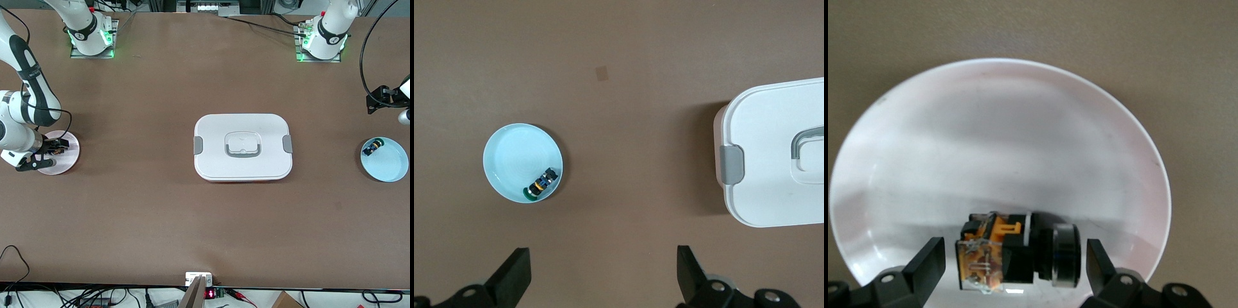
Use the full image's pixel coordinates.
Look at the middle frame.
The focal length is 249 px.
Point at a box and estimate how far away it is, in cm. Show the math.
Pixel: (779, 161)
Endpoints: (768, 85), (768, 226)
Apparent size = 226 - 85 = 141 px
Real size ≈ 23.4 cm
Depth = focal length · real size / apparent size = 249 · 23.4 / 141 = 41.3 cm
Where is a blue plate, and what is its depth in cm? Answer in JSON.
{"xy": [517, 157], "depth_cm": 57.7}
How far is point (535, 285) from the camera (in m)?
0.635
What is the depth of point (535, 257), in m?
0.621
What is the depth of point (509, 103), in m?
0.557
